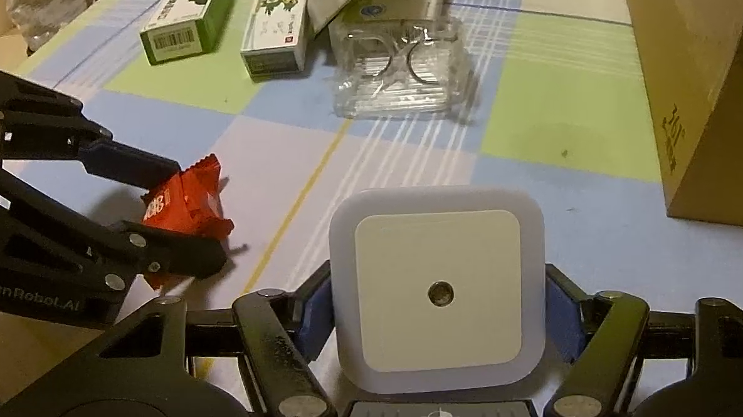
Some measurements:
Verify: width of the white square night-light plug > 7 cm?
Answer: No.
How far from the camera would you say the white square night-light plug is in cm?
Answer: Around 11.7 cm.
